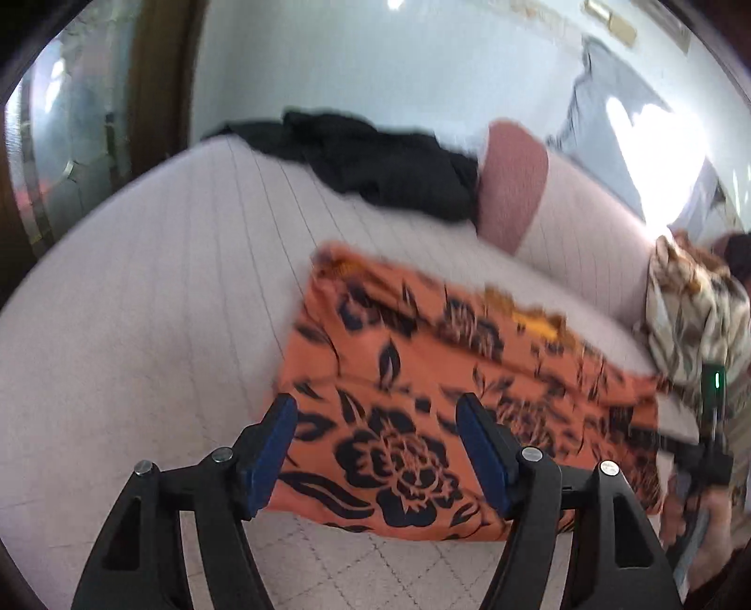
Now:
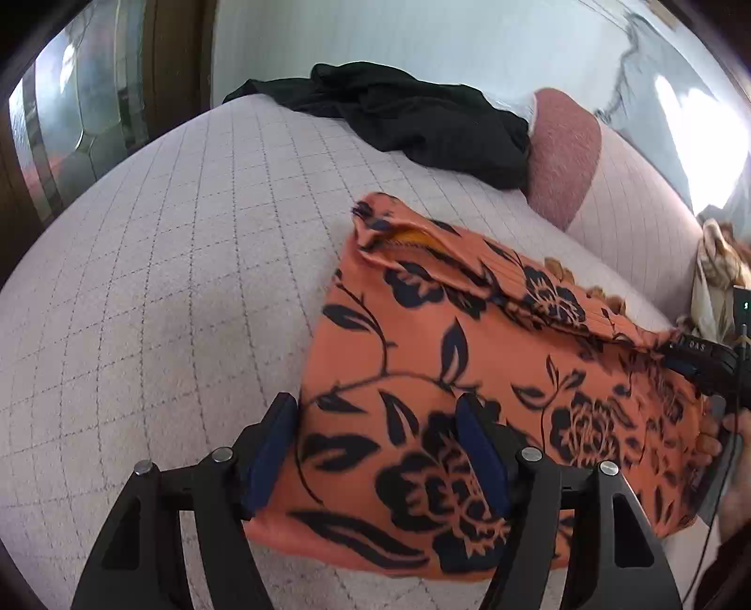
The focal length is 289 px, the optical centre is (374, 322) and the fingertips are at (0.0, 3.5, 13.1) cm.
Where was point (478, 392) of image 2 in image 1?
[410, 391]
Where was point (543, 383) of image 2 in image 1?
[470, 386]
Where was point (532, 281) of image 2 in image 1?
[452, 310]
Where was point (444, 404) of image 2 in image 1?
[383, 399]
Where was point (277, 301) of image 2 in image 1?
[253, 329]
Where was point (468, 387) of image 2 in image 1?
[401, 388]
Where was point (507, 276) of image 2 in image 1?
[431, 308]
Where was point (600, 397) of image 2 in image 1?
[530, 398]
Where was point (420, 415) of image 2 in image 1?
[365, 405]
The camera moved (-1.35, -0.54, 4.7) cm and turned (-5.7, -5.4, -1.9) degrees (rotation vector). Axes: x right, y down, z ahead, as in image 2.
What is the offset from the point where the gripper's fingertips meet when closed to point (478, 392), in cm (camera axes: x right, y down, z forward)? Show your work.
Same point in image 1: (410, 391)
Lens distortion: too large to triangulate
Estimated depth ≈ 13.1 cm
Right of the camera ≈ 5.1 cm
Down from the camera ≈ 3.4 cm
From the fingertips = (right, down, depth) - fingertips = (5.1, 3.4, 13.1) - (0.0, 3.5, 13.1) = (5.1, -0.1, 0.0) cm
Between the fingers? no
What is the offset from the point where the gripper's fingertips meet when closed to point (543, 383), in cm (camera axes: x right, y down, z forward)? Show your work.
Same point in image 1: (470, 386)
Lens distortion: too large to triangulate
Estimated depth ≈ 14.7 cm
Right of the camera ≈ 10.0 cm
Down from the camera ≈ 3.6 cm
From the fingertips = (right, down, depth) - fingertips = (10.0, 3.6, 14.7) - (0.0, 3.5, 13.1) = (10.0, 0.1, 1.6) cm
Between the fingers? no
